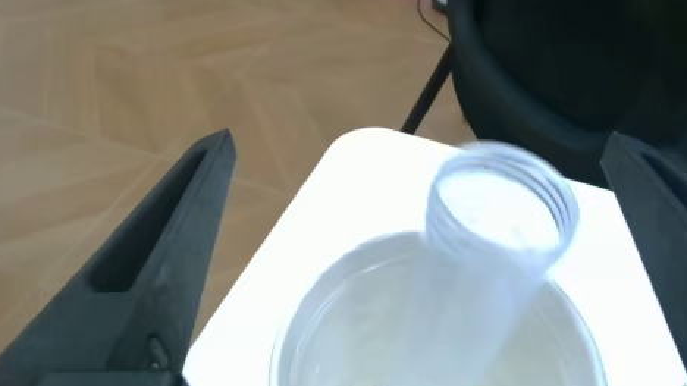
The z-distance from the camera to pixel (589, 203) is 0.8 feet.
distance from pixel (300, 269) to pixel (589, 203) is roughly 0.5 feet
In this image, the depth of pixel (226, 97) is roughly 4.7 feet.
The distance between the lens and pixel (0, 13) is 5.9 feet.
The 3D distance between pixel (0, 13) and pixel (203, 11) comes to 2.4 feet.
